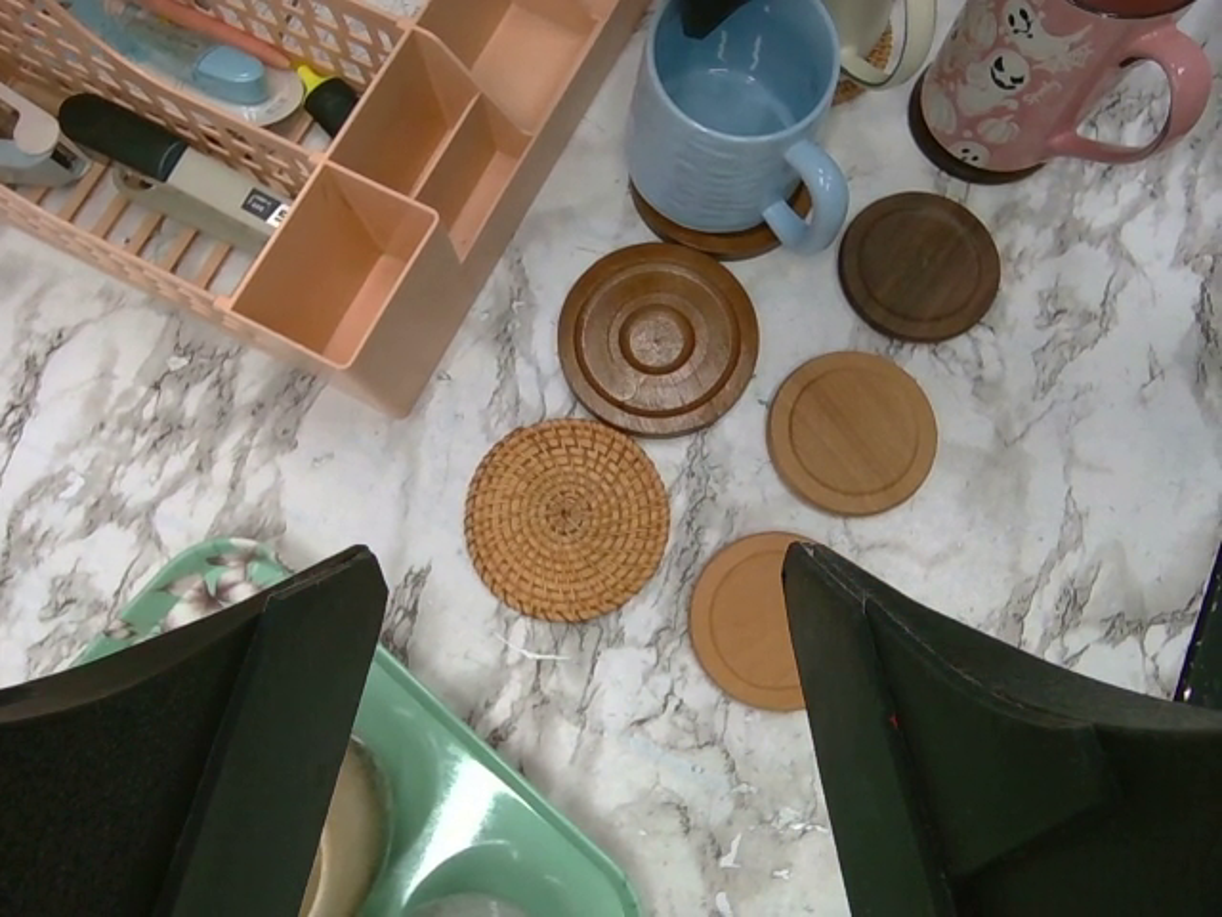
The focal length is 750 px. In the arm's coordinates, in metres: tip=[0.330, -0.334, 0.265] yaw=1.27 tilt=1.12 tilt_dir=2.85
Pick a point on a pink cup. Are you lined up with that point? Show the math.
Pink cup: pixel (1012, 85)
Where the gripper would land if lowered vertically: (613, 618)
Error right in the picture: about 0.197 m
Error up in the picture: about 0.248 m
Picture right, in the arm's axes = (cos(yaw), sin(yaw)) = (cos(1.27), sin(1.27)) = (0.296, 0.955)
Picture up, in the arm's axes = (-sin(yaw), cos(yaw)) = (-0.955, 0.296)
Move = error right * picture right + error up * picture up = 0.197 * (0.296, 0.955) + 0.248 * (-0.955, 0.296) = (-0.179, 0.262) m
Target = tip + move = (0.330, -0.334) + (-0.179, 0.262) = (0.151, -0.072) m
Distance to move = sqrt((-0.179)^2 + 0.262^2) = 0.317 m
Lined up (within 0.02 m)? 0.317 >= 0.02, so no
